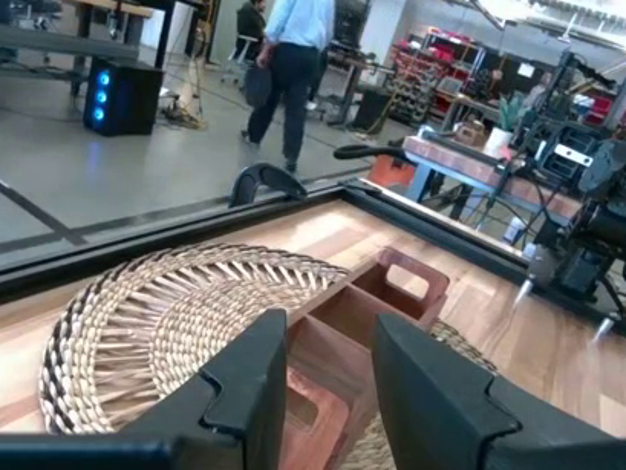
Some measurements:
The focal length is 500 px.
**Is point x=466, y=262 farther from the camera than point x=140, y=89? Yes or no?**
No

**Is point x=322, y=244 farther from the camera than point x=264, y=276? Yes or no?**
Yes

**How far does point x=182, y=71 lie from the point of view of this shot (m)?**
4.54 m

